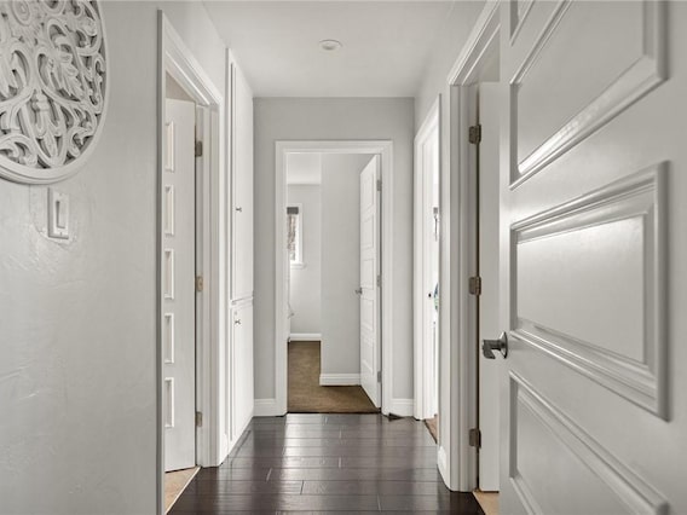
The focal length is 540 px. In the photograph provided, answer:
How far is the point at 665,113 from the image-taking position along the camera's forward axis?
1.96 ft

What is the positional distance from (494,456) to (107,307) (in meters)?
1.97

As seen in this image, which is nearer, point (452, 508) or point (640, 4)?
point (640, 4)

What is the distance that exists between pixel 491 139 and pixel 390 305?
70.0 inches

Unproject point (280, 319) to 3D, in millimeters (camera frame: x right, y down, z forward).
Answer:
(-481, 472, 4102)

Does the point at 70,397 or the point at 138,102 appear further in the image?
the point at 138,102

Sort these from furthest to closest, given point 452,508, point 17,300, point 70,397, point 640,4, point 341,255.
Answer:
1. point 341,255
2. point 452,508
3. point 70,397
4. point 17,300
5. point 640,4

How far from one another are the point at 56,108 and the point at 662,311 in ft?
4.20

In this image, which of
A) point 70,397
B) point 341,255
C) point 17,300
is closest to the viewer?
point 17,300

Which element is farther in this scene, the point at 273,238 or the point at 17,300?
the point at 273,238

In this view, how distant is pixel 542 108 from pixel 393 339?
3223 millimetres

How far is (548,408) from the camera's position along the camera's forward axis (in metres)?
0.98

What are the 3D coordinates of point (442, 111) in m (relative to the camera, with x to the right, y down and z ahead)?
(0.54, -0.80, 2.96)

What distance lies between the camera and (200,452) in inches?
119

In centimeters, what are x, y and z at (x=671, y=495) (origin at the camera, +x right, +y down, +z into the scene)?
(36, 26, 59)

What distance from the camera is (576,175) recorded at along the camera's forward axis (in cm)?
84

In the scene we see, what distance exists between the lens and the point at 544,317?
1.01 meters

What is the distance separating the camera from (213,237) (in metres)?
3.02

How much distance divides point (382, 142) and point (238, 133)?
1149 millimetres

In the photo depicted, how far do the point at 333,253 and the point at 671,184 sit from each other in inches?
181

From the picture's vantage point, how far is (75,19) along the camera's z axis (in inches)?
53.4

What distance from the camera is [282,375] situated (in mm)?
4098

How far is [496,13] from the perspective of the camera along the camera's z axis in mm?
1935
